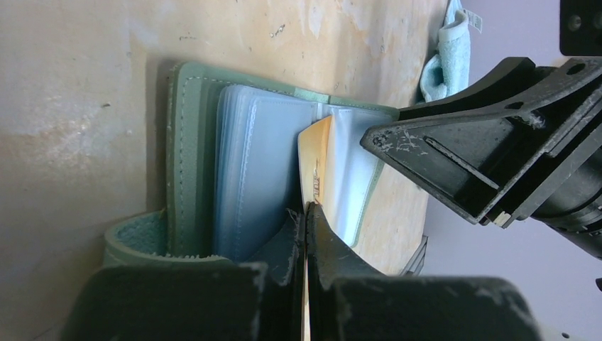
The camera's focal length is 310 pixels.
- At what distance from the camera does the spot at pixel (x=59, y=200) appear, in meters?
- 0.065 m.
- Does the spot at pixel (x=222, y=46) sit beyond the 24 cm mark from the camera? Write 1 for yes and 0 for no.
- 0
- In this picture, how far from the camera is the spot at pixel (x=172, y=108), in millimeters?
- 84 mm.
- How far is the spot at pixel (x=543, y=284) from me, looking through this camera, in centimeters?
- 62.1 cm.
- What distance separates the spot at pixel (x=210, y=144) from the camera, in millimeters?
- 97 mm.
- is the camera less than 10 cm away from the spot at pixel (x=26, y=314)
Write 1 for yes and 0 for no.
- 1
